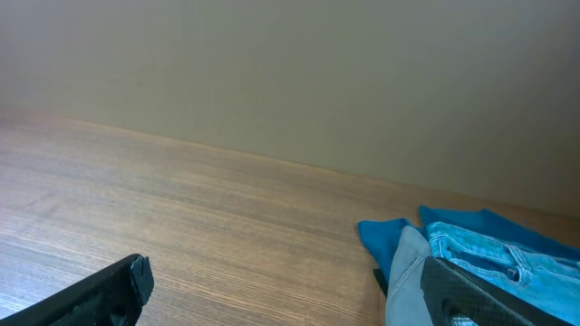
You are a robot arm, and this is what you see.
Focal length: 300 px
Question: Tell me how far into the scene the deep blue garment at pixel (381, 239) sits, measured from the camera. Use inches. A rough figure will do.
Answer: 16 in, roughly.

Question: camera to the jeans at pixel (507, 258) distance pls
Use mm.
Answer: Estimated at 361 mm.

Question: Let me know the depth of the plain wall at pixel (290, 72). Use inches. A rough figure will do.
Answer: 22 in from the camera.

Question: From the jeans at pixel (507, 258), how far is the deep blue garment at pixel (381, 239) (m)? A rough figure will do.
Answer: 0.15 m

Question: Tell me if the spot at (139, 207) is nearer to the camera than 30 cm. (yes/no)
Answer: No

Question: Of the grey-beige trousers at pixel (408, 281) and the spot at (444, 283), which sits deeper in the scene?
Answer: It would be the grey-beige trousers at pixel (408, 281).

